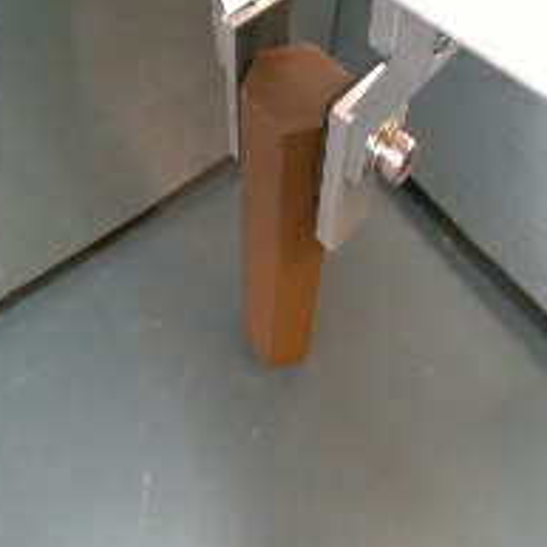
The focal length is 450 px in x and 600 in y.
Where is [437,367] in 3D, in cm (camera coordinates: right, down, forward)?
(7.5, 3.2, 20.3)

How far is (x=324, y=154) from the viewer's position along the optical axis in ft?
0.426

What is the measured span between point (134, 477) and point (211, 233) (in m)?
0.097

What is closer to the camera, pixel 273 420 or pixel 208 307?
pixel 273 420

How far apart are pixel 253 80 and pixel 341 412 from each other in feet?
0.364

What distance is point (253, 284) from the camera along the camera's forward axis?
0.179 metres

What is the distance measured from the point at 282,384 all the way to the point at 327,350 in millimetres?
25

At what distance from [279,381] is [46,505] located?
98mm

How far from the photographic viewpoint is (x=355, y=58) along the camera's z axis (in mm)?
265

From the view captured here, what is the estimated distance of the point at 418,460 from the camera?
0.600 feet

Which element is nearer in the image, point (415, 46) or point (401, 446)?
point (415, 46)

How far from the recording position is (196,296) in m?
0.212

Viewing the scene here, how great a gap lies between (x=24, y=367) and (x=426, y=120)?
217 mm

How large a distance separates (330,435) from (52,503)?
11.0cm

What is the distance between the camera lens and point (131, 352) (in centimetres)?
19.7

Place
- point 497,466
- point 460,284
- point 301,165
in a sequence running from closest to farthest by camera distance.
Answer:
1. point 301,165
2. point 497,466
3. point 460,284

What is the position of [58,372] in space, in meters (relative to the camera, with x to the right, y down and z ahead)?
(-0.093, 0.032, 0.190)

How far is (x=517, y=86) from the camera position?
0.713 feet

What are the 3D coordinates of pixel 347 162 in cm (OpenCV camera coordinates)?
(2.0, -2.2, 11.9)

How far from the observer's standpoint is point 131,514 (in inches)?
6.55

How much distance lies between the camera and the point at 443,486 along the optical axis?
0.586 feet

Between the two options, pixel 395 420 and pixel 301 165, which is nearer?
pixel 301 165

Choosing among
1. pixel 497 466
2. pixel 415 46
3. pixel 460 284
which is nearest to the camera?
pixel 415 46
